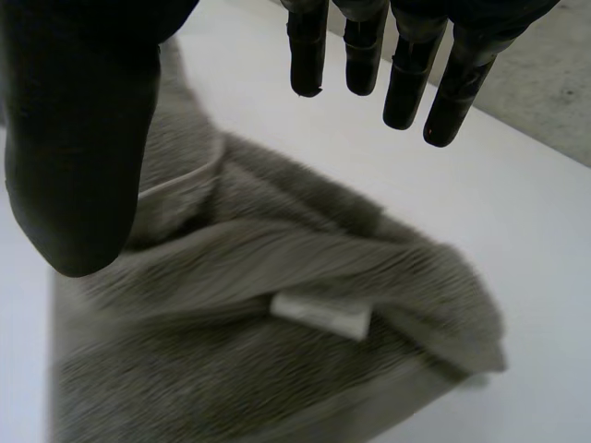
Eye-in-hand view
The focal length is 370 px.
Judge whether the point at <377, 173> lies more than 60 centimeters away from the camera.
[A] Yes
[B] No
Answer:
B
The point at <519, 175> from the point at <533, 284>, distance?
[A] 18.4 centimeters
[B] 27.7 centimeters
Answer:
A
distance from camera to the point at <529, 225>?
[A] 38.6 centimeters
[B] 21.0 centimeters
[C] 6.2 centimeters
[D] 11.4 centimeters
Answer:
A
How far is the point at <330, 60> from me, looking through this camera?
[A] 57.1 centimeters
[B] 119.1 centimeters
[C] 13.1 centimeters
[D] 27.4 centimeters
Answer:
A
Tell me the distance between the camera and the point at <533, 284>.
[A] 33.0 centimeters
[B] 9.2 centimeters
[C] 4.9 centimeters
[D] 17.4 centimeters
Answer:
A
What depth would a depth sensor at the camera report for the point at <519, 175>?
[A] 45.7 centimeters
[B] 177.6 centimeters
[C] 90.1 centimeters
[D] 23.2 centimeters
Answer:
A
